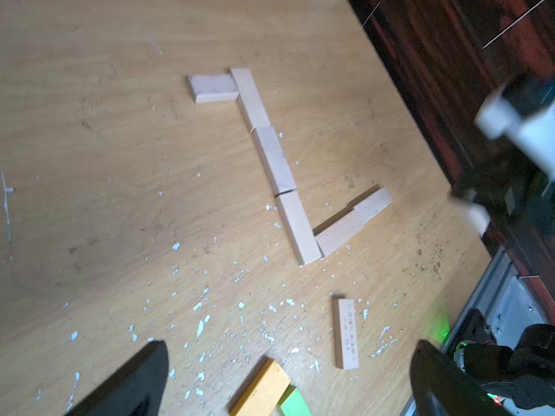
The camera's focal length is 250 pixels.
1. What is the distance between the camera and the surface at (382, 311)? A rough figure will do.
The range from the camera to the surface at (382, 311) is 14 inches.
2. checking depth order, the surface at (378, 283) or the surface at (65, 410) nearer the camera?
For the surface at (378, 283) versus the surface at (65, 410), closer to the camera is the surface at (65, 410).
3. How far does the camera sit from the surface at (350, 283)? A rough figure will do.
Measured from the camera, the surface at (350, 283) is 14 inches away.
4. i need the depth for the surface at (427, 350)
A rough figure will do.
The distance from the camera to the surface at (427, 350) is 3 inches.
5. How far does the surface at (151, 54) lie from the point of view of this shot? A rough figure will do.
The camera depth at the surface at (151, 54) is 13 inches.
